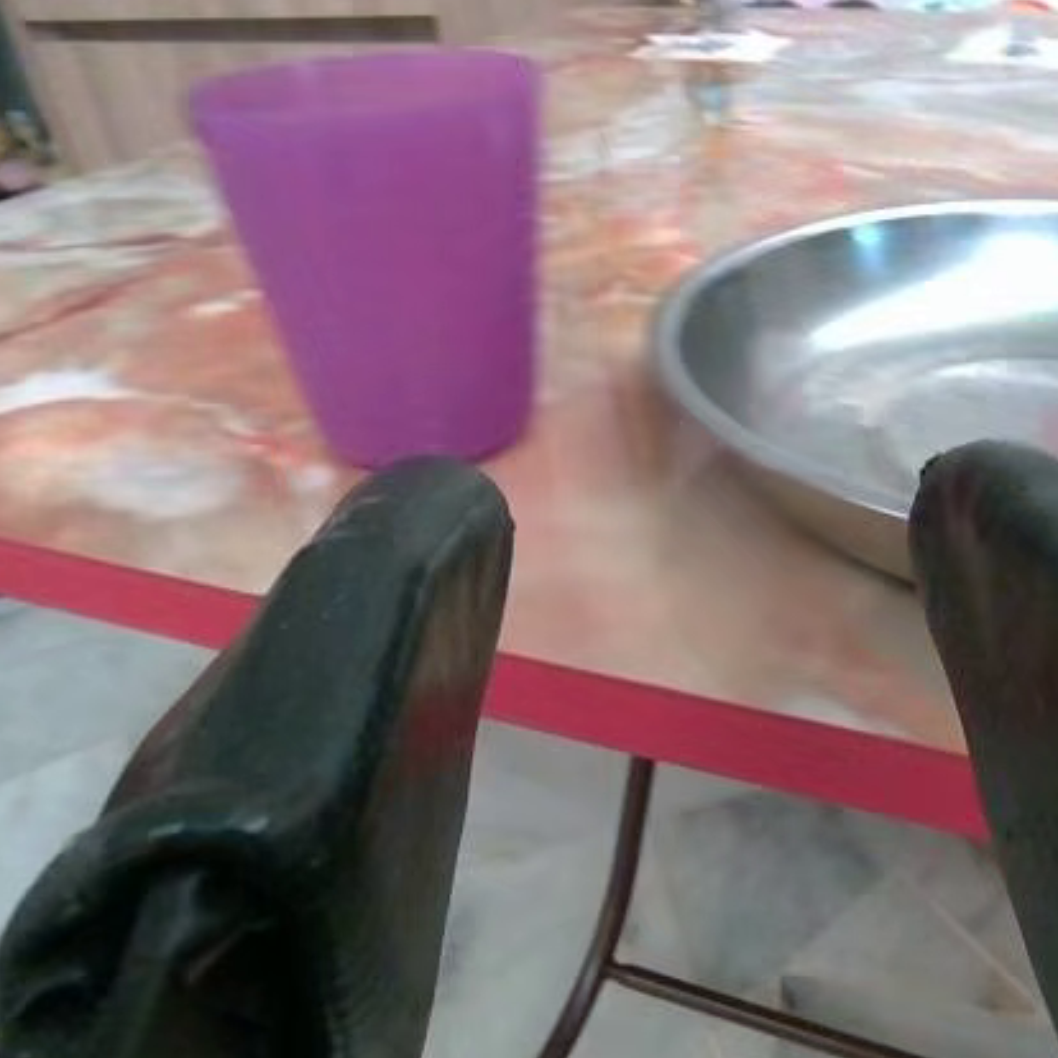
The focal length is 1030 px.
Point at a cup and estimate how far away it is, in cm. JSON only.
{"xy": [376, 175], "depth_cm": 19.1}
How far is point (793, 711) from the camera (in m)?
0.170
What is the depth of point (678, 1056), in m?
0.847
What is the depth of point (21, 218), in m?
0.432
